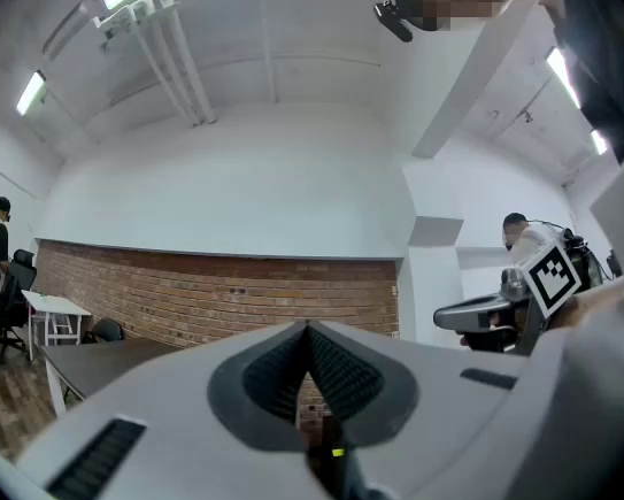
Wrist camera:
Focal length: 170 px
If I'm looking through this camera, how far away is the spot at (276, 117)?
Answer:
1.366 meters
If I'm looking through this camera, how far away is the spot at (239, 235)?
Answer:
1.056 meters
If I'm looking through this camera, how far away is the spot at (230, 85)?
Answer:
1.193 meters
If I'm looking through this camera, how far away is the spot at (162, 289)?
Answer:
1.038 meters
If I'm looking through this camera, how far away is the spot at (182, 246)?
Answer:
1.003 meters
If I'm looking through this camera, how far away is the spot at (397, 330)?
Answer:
1.095 meters
